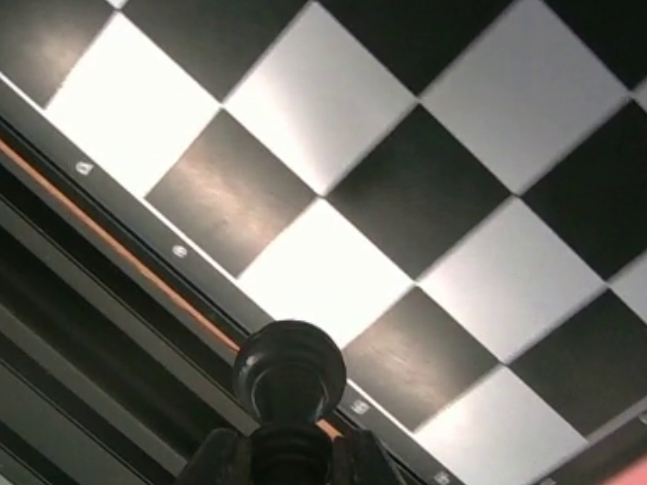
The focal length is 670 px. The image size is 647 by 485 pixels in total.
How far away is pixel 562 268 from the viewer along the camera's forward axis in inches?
6.28

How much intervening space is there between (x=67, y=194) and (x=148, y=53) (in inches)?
1.68

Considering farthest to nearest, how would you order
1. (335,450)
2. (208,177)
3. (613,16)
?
(208,177) → (613,16) → (335,450)

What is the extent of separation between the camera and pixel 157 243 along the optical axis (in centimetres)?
16.8

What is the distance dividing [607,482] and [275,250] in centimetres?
10.9

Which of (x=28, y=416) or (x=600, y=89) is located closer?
(x=600, y=89)

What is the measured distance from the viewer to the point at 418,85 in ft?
0.482

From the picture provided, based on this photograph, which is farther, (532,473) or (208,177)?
(532,473)

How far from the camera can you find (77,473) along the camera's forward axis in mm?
223

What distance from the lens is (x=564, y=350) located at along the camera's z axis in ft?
0.549

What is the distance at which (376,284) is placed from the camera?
0.544ft

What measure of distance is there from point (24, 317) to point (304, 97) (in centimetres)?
11.9

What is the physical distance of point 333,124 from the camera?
15.2 centimetres

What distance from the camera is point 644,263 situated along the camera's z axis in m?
0.157

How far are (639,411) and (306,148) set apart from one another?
0.107m

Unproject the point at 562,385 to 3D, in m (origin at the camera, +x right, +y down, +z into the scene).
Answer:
(0.060, 0.036, 0.171)

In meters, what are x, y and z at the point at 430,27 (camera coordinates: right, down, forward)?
(0.023, -0.046, 0.142)

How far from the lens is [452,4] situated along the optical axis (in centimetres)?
14.0

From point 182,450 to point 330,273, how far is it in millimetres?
92

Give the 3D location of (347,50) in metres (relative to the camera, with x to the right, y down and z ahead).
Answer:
(0.005, -0.042, 0.145)

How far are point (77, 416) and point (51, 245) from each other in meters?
0.057

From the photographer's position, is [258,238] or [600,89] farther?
[258,238]

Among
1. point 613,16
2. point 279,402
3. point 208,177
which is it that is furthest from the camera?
point 208,177
